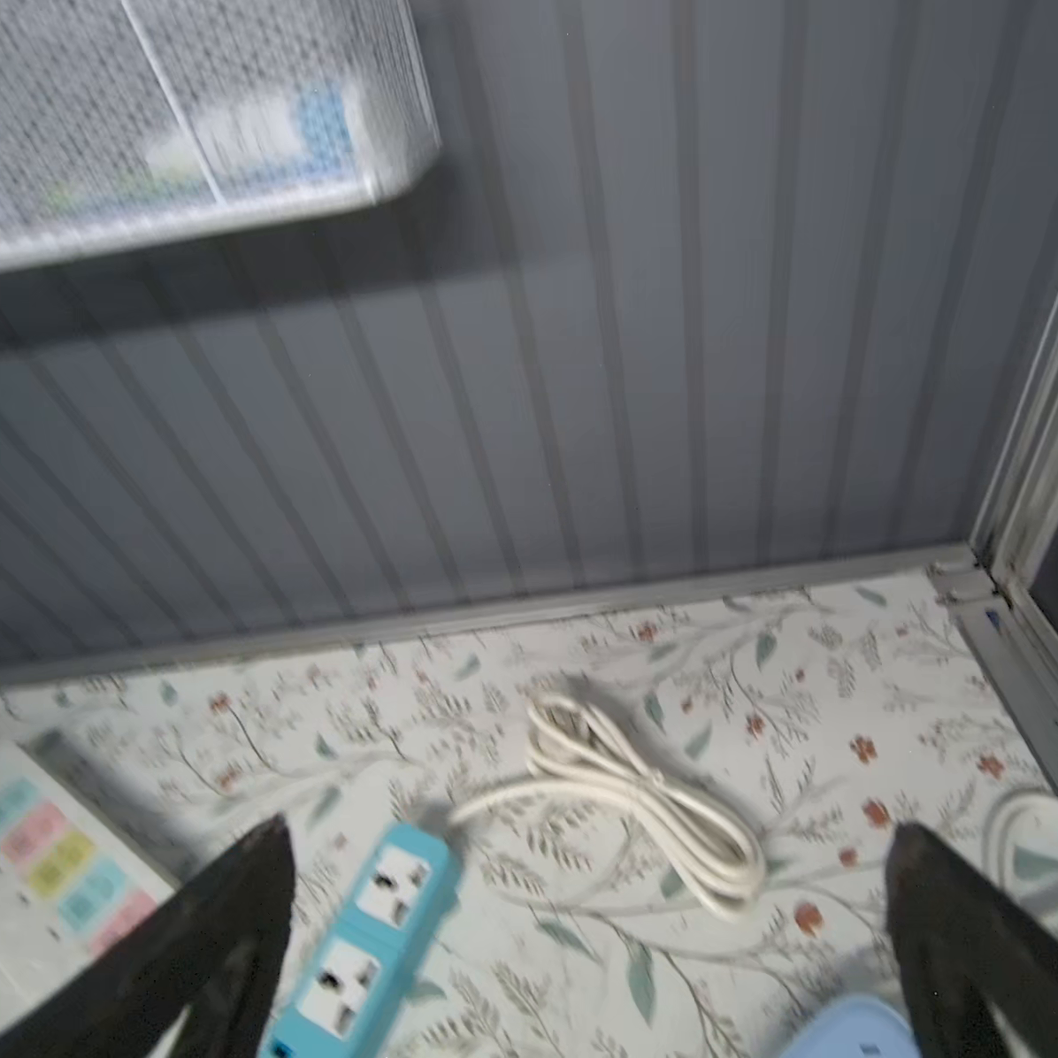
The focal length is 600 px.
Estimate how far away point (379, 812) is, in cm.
41.8
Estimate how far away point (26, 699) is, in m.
0.545
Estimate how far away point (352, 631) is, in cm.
55.5
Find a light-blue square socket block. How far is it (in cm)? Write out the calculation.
Position in the image: (385, 941)
Opposite edges: (327, 934), (413, 982)
Span in the image = sqrt((413 - 327)^2 + (982 - 934)^2) = 98 px
Real span ≈ 5.5 cm
Depth = focal length * real span / span in the image = 600 * 5.5 / 98 = 33.7 cm
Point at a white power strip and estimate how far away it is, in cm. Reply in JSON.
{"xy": [49, 886], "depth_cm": 38.4}
